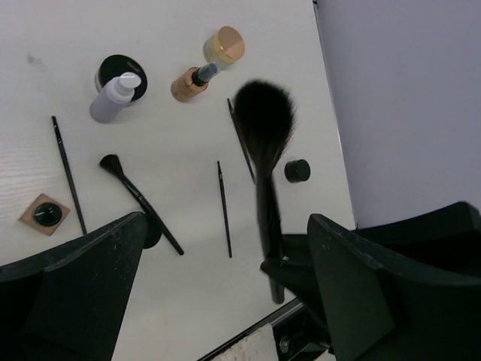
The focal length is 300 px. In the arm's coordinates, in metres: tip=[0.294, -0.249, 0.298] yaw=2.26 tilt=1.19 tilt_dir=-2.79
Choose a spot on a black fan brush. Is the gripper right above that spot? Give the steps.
Black fan brush: pixel (263, 104)
Going straight down, the gripper lands at: (88, 229)
Error right in the image ≈ -0.013 m, ignoring height (the point only appears right of the landing spot because of the viewpoint)
Error up in the image ≈ 0.043 m
Image right, in the arm's axes = (cos(yaw), sin(yaw)) = (cos(2.26), sin(2.26)) = (-0.636, 0.772)
Image up, in the arm's axes = (-sin(yaw), cos(yaw)) = (-0.772, -0.636)
Move = error right · image right + error up · image up = -0.013 · (-0.636, 0.772) + 0.043 · (-0.772, -0.636) = (-0.025, -0.037) m
Target = tip + move = (0.294, -0.249) + (-0.025, -0.037) = (0.269, -0.286) m
Distance to move = √((-0.025)² + (-0.037)²) = 0.045 m
Lined up (within 0.02 m)? 0.045 ≥ 0.02, so no
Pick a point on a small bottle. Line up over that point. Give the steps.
Small bottle: pixel (116, 95)
Going straight down, the gripper lands at: (88, 229)
Error right in the image ≈ -0.005 m, ignoring height (the point only appears right of the landing spot because of the viewpoint)
Error up in the image ≈ 0.140 m
Image right, in the arm's axes = (cos(yaw), sin(yaw)) = (cos(2.26), sin(2.26)) = (-0.636, 0.772)
Image up, in the arm's axes = (-sin(yaw), cos(yaw)) = (-0.772, -0.636)
Move = error right · image right + error up · image up = -0.005 · (-0.636, 0.772) + 0.140 · (-0.772, -0.636) = (-0.105, -0.093) m
Target = tip + move = (0.294, -0.249) + (-0.105, -0.093) = (0.189, -0.342) m
Distance to move = √((-0.105)² + (-0.093)²) = 0.140 m
Already lined up (within 0.02 m)? 0.140 ≥ 0.02, so no
